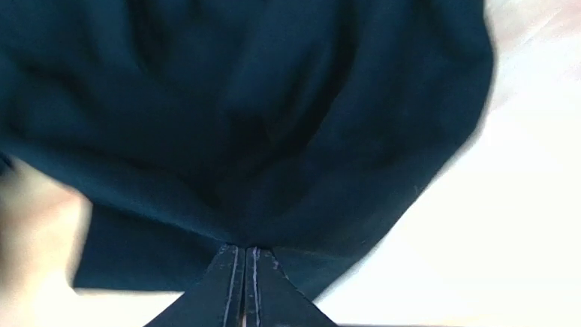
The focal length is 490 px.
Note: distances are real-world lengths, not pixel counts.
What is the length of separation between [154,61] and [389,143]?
140mm

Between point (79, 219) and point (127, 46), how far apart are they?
0.135 meters

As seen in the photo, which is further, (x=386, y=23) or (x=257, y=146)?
(x=257, y=146)

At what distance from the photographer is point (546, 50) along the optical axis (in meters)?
0.250

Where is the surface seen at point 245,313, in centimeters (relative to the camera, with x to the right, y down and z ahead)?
(-0.9, 2.9, 9.0)

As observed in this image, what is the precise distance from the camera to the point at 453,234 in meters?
0.265

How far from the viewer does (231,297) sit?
9.6 centimetres

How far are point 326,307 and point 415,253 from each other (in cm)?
6.1

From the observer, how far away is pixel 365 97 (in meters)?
0.254

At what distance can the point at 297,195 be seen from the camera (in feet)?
0.843

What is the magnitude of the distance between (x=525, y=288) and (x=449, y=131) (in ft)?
0.299

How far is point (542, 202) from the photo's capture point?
253 mm

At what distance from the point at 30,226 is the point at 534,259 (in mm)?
331

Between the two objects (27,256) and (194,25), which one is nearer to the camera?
(194,25)

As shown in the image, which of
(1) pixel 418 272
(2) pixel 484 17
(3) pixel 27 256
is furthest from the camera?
(3) pixel 27 256

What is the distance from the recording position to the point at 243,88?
10.47 inches

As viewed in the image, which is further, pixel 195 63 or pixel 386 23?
pixel 195 63

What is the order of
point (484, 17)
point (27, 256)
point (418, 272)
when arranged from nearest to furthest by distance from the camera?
point (484, 17) < point (418, 272) < point (27, 256)

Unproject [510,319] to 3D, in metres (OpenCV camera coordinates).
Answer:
(0.115, 0.083, 0.260)

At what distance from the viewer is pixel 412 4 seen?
0.829 feet

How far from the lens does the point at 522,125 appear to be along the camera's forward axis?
0.833ft

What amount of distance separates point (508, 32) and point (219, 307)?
222 mm

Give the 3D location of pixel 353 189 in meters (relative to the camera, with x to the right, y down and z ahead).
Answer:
(0.032, 0.013, 0.251)
